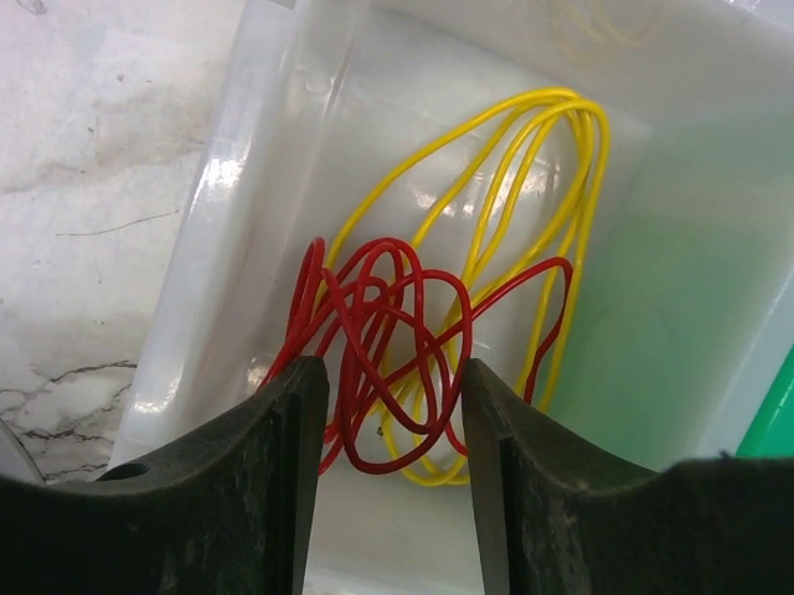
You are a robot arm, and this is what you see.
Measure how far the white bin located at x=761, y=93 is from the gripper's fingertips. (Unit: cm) 10.8 centimeters
